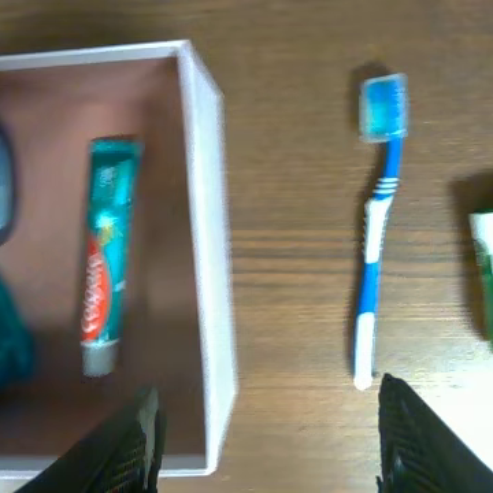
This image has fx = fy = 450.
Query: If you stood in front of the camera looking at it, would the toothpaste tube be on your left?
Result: no
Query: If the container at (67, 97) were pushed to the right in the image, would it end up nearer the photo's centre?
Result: yes
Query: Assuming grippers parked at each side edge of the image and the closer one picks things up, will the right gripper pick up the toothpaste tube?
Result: no
